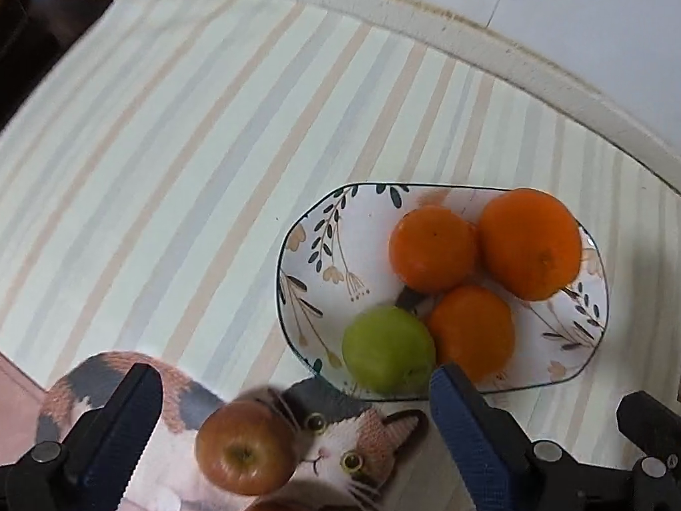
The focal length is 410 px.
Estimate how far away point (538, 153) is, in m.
0.35
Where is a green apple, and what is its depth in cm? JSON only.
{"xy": [389, 349], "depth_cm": 22.8}
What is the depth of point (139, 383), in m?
0.10
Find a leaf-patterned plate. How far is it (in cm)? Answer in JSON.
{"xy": [333, 271], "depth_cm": 29.9}
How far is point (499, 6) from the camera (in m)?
0.31
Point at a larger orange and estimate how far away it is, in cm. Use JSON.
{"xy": [529, 235], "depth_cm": 23.7}
